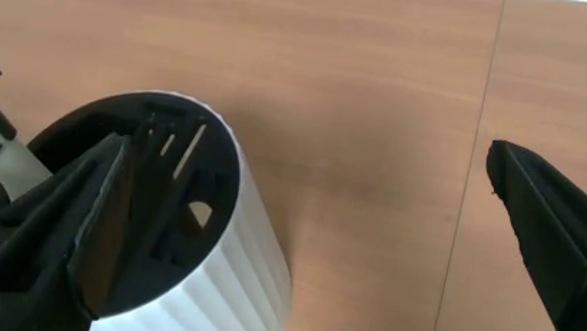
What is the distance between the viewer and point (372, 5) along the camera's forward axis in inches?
25.38

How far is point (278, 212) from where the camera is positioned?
0.488 metres

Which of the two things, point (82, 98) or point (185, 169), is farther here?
point (82, 98)

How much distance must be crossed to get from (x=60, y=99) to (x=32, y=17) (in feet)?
0.724

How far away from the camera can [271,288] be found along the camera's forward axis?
356mm

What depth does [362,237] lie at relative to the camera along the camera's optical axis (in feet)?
1.517

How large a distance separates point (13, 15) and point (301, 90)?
0.525 meters

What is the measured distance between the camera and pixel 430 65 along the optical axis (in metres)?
0.583

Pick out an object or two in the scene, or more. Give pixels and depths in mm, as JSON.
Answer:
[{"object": "holder", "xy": [214, 310], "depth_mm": 280}]

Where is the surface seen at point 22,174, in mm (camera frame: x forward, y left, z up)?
(269, 158, -5)

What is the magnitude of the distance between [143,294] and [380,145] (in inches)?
13.55

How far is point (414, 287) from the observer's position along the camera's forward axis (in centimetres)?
42.8

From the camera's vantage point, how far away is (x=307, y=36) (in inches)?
25.04

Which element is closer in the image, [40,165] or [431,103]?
[40,165]

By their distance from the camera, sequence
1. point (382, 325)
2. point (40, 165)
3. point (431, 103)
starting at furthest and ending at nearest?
point (431, 103), point (382, 325), point (40, 165)

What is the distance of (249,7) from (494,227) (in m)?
0.448

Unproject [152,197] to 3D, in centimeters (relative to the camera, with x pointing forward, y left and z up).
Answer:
(27.3, 8.3, -1.8)

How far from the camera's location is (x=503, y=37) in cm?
58.9
